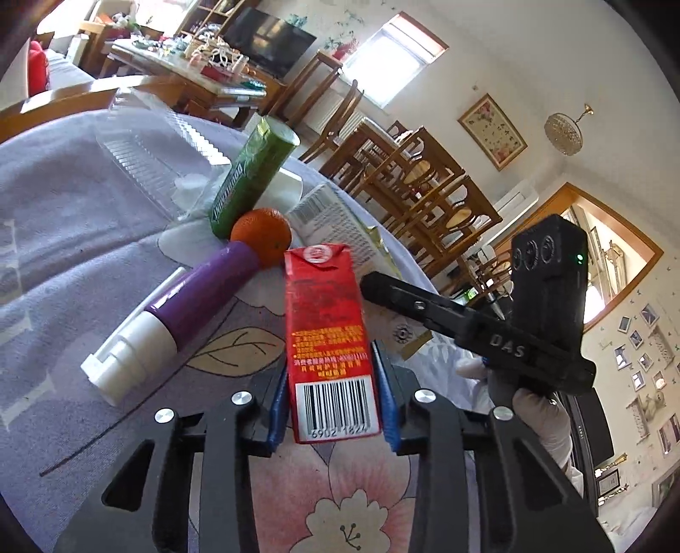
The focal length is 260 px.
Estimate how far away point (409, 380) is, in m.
0.088
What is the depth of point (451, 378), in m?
0.251
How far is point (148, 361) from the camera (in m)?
0.080
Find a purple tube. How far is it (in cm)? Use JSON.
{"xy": [194, 300], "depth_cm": 10.5}
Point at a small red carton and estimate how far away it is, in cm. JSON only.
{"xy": [331, 383], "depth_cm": 8.9}
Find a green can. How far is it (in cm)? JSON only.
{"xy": [270, 144], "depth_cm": 13.1}
